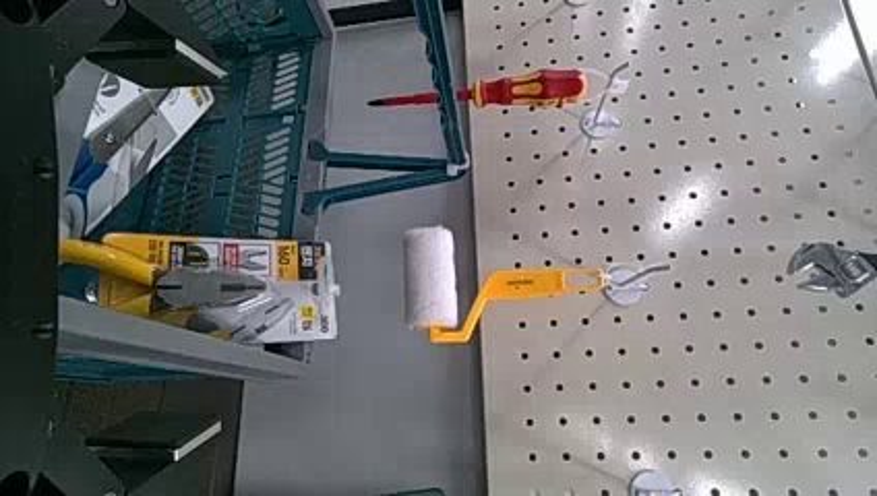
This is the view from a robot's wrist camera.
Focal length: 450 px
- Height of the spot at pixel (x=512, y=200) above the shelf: 29 mm
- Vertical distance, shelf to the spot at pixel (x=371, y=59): 0 mm
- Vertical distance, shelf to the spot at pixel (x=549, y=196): 29 mm
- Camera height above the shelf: 460 mm
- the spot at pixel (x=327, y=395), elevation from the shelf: 0 mm
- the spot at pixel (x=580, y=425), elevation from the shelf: 29 mm
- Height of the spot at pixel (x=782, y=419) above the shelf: 27 mm
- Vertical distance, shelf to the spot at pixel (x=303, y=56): 160 mm
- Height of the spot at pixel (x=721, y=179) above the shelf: 29 mm
